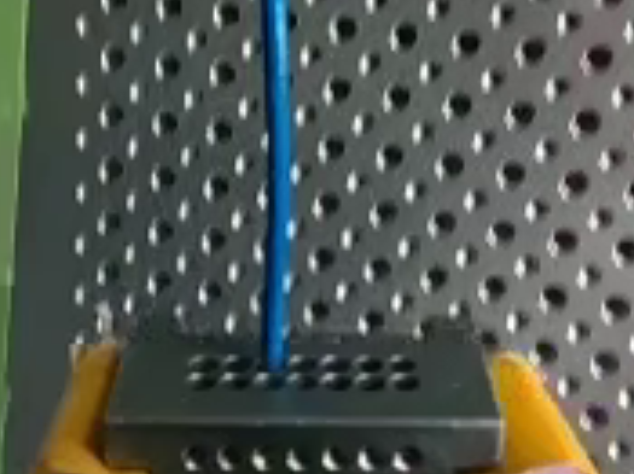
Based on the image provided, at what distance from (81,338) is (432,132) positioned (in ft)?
0.521

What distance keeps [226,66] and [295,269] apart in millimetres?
75

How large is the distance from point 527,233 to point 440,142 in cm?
4.2

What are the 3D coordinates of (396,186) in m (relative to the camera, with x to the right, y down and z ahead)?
(0.027, -0.017, 0.369)

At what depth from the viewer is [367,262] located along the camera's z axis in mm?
380

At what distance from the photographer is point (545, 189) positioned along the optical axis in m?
0.358

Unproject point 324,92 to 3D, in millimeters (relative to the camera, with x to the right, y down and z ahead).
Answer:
(2, -48, 363)

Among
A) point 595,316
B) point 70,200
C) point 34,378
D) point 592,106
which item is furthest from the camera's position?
point 34,378

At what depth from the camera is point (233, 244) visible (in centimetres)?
38.9

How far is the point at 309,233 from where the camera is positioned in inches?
15.01

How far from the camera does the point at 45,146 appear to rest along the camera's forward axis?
0.393 meters

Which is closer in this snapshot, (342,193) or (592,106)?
(592,106)

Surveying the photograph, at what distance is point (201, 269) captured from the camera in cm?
39.5

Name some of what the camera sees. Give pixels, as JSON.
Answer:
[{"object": "connector", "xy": [306, 399]}]

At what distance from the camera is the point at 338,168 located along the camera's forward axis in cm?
37.1

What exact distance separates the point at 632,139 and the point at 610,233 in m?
0.032

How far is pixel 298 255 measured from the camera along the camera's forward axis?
1.263 ft

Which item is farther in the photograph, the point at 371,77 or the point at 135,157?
the point at 135,157
